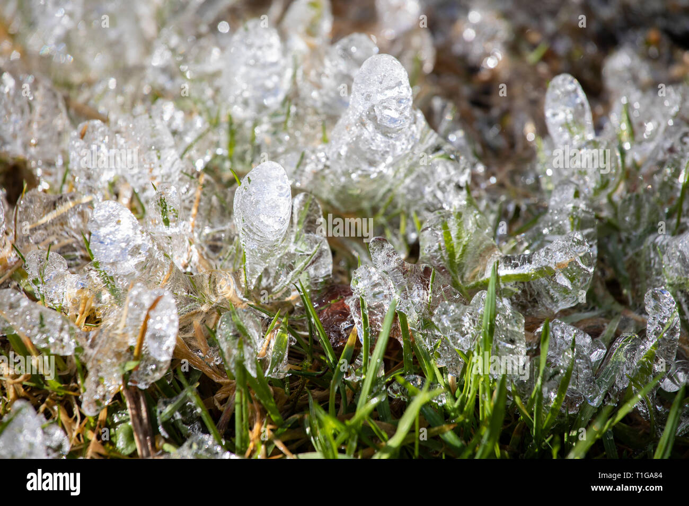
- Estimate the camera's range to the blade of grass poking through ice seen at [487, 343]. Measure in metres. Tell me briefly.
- 0.176 meters.
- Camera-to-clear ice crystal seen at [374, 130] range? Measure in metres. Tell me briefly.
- It's 0.209 meters away.
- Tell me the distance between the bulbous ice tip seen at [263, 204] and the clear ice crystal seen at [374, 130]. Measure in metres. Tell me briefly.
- Best guess: 0.046 meters.
